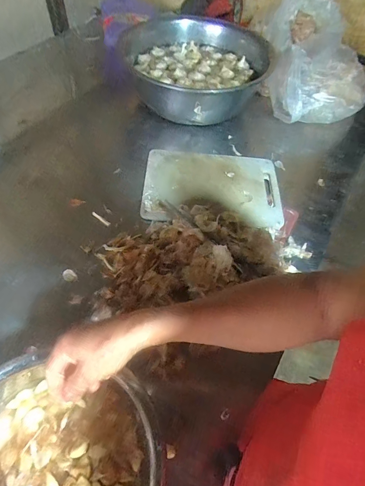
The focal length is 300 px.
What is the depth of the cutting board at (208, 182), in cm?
76.6
